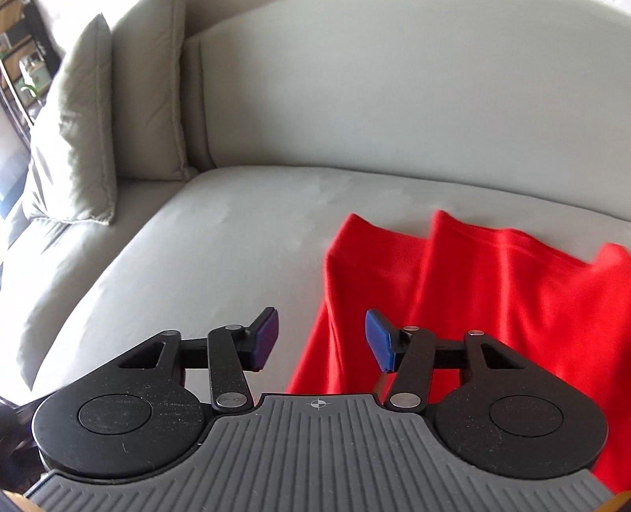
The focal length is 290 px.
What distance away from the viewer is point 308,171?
380 mm

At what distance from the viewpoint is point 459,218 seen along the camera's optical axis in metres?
0.262

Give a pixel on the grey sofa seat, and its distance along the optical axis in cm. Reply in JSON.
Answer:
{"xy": [221, 252], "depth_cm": 31.2}

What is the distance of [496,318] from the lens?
0.190 m

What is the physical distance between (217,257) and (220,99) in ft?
1.065

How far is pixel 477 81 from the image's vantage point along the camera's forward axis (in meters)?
0.256

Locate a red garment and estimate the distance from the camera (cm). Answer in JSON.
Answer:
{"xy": [493, 292], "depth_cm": 20.3}

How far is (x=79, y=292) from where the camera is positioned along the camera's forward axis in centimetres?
37.8

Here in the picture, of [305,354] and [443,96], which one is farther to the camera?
[443,96]

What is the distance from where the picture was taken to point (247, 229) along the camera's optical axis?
0.327m

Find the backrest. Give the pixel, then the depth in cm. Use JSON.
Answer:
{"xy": [394, 99], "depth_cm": 31.9}

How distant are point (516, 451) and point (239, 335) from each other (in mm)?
88

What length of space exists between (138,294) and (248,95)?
34.5 centimetres

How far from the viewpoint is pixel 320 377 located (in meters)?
0.198

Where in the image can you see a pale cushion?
(75,130)

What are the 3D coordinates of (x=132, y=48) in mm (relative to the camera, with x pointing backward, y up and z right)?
(-376, 398, -372)

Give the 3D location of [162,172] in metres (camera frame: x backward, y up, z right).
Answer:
(-0.509, 0.159, -0.321)

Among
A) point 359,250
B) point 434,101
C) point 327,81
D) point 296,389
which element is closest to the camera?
point 296,389

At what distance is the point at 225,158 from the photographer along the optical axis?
0.512 m

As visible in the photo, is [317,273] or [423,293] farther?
[317,273]

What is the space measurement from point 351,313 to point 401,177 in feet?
0.621
